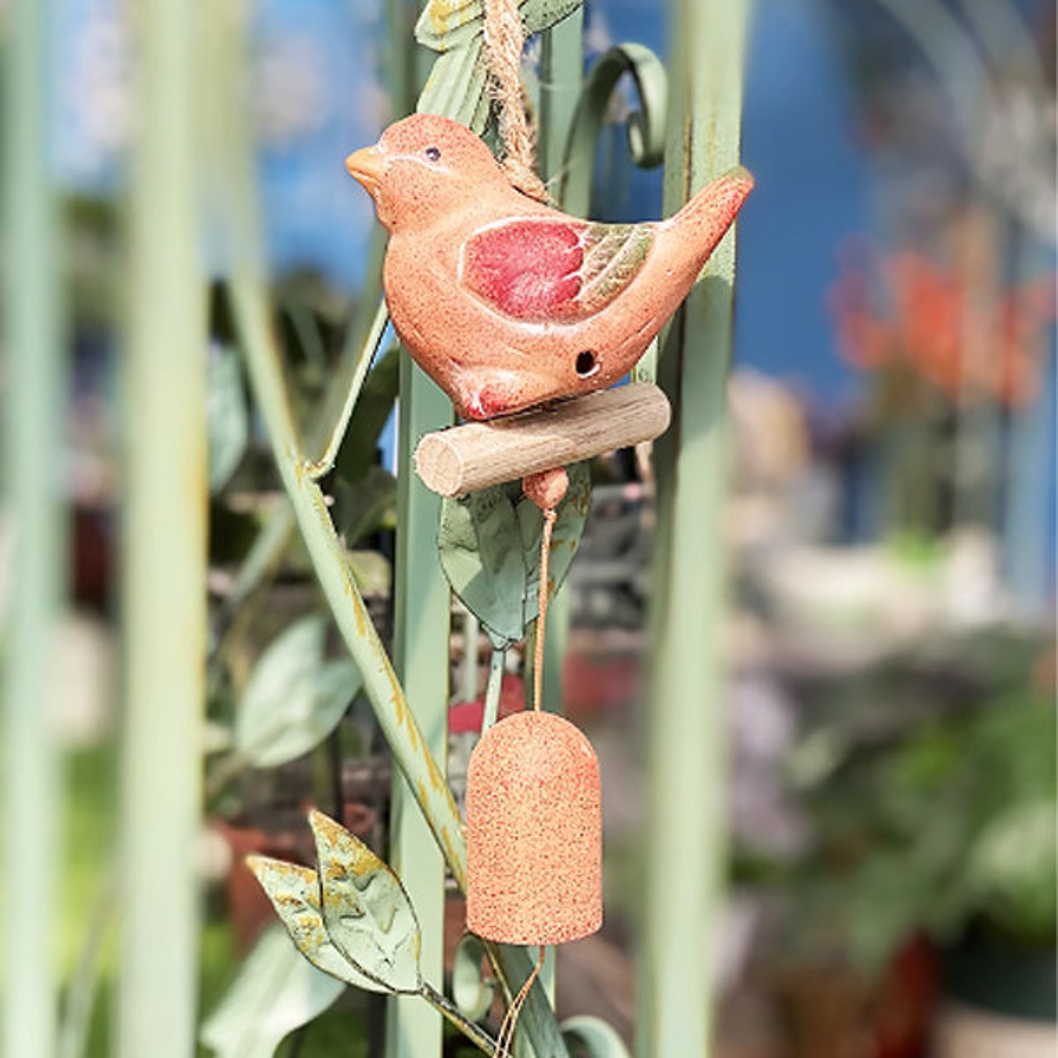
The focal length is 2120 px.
**Question:** Which has the larger depth value, the ceramic bird figurine or pixel (171, 648)?
**Answer:** pixel (171, 648)

**Question:** Which has the larger depth value, pixel (404, 244) or pixel (371, 746)?
**Answer:** pixel (371, 746)

**Question:** How far off is the hanging string @ (542, 605) from whoever took this picture (centimetres)?
**Answer:** 52.3

**Question:** distance from camera to the ceramic bell (centimetres)?
**Answer:** 50.1

**Question:** What's the length of the vector from the ceramic bird figurine @ (522, 270) to the hanging string @ (542, 605) (centimetres)?
**Answer:** 8.6

